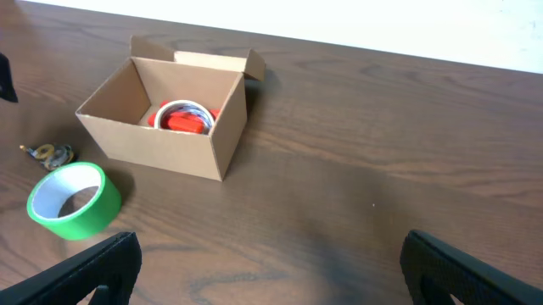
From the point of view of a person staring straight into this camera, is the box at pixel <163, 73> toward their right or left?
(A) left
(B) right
(B)
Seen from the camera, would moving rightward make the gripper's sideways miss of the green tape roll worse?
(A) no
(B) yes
(B)
